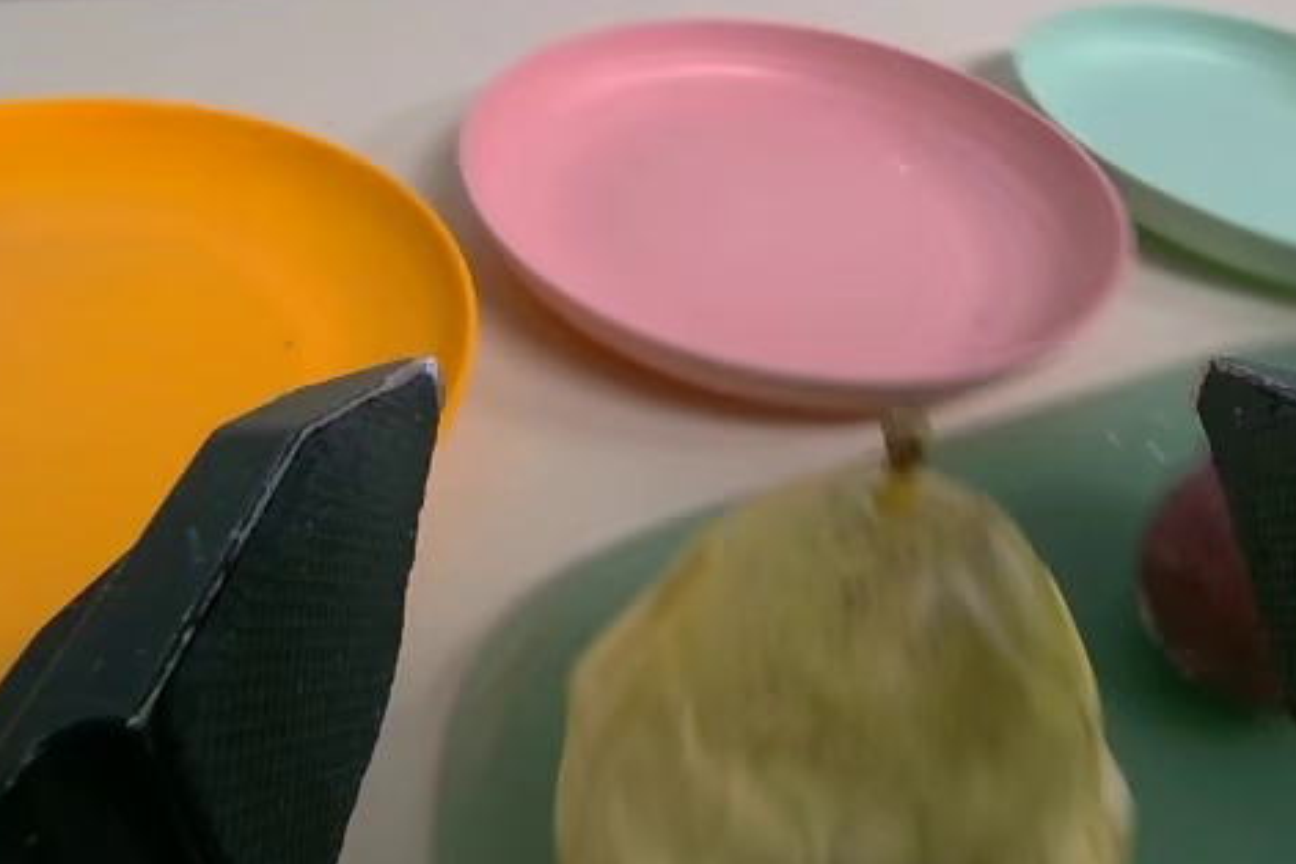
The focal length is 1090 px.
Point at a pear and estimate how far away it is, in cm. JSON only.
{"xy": [840, 725], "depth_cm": 11.3}
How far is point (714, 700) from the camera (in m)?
0.119
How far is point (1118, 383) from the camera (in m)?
0.284
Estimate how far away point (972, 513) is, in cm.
12.4
